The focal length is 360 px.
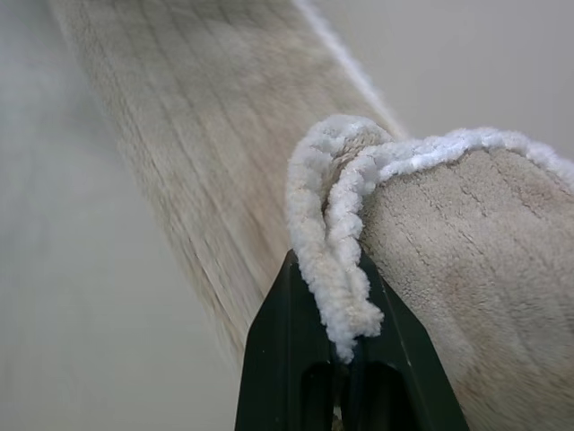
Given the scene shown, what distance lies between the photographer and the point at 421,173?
10.0cm

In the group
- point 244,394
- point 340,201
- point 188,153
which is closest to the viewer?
point 244,394

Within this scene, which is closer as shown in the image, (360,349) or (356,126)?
(360,349)

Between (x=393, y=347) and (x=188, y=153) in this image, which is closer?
(x=393, y=347)

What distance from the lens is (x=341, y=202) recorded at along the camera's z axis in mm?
82

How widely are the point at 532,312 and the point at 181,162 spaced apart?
0.11m

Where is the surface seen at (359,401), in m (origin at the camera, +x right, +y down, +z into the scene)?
(0.014, 0.033, 0.062)

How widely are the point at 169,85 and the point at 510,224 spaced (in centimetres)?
12.5

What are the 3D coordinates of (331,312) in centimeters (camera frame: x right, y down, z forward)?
(0.9, 1.8, 6.4)

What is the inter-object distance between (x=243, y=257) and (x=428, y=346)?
6.3 centimetres

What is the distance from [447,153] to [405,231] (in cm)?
2.8

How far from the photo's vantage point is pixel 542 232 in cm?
9.2

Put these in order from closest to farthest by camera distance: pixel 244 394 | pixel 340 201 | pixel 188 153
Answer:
1. pixel 244 394
2. pixel 340 201
3. pixel 188 153

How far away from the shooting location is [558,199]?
0.09 m

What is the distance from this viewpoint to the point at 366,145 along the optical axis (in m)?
0.10

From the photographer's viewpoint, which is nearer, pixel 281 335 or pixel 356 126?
pixel 281 335

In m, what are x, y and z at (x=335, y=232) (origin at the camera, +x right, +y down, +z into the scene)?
(0.011, 0.004, 0.077)

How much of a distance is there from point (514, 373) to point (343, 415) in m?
0.04

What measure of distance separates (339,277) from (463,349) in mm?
38

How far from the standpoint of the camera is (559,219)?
0.305 feet

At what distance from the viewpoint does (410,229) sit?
9.3 centimetres

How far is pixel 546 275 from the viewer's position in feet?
0.28

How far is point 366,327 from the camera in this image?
0.06m
